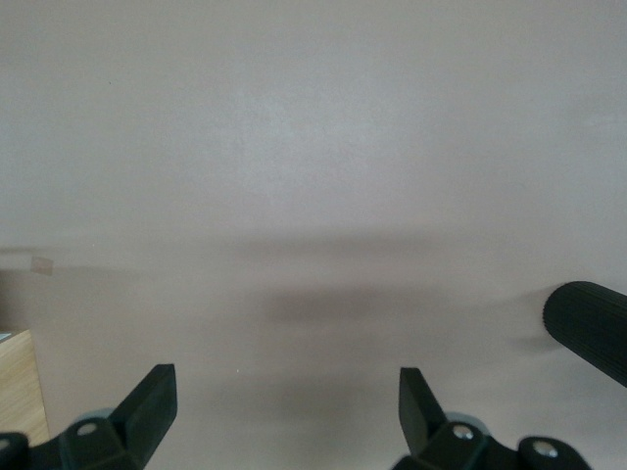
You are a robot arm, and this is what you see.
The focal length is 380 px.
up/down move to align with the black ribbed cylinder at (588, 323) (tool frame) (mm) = down by 76
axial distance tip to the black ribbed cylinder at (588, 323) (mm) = 271
